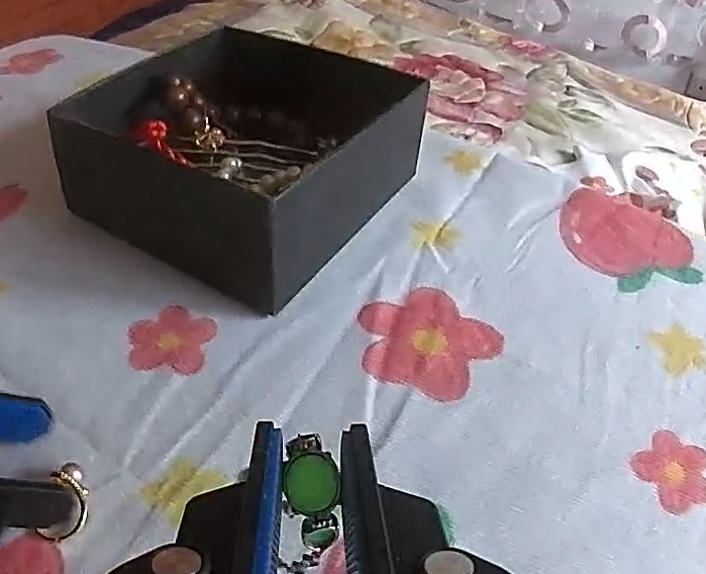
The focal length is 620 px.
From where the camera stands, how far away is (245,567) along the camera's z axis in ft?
0.292

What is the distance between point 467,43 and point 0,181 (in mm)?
1122

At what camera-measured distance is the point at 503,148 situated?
0.917 metres

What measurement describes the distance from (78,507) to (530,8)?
207.6cm

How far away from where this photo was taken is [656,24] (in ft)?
5.604

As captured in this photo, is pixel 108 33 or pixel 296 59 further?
pixel 108 33

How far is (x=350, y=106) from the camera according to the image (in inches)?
12.13

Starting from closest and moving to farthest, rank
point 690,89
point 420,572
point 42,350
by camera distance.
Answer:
point 420,572 → point 42,350 → point 690,89

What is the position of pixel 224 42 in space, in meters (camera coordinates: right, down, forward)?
(-0.071, -0.137, 0.326)

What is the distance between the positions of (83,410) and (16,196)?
15.2 centimetres

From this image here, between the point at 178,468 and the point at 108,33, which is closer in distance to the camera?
the point at 178,468

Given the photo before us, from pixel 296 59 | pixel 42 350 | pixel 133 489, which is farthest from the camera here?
pixel 296 59

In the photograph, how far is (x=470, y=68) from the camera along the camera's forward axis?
113.8 cm

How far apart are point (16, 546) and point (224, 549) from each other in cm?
11.4

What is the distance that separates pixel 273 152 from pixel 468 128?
70.8 centimetres

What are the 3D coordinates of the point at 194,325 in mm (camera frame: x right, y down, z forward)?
(-62, 15, 237)

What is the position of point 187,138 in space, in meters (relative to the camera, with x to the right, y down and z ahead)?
(-0.080, -0.073, 0.291)

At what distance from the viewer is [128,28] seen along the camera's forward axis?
1.098 meters

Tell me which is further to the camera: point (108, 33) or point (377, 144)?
point (108, 33)

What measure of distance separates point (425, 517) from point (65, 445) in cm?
14.7

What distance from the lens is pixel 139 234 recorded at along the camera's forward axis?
0.259 m

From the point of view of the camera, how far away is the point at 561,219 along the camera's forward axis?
311mm

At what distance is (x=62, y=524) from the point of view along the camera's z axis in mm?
166
